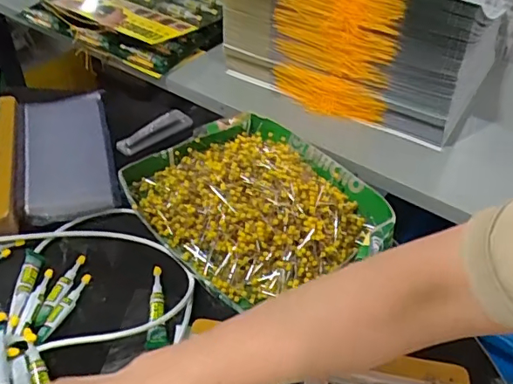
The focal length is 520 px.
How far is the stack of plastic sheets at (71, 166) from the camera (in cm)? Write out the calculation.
Opposite edges: (70, 97), (70, 219)
Actual span ~ 14.7 cm
Apparent span = 219 - 97 = 122 px
Depth = focal length * actual span / apparent span = 520 * 14.7 / 122 = 62.7 cm
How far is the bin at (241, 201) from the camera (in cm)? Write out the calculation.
Opposite edges: (120, 171), (391, 244)
Actual span ~ 30.6 cm
Apparent span = sqrt((391 - 120)**2 + (244 - 171)**2) = 281 px
Depth = focal length * actual span / apparent span = 520 * 30.6 / 281 = 56.6 cm
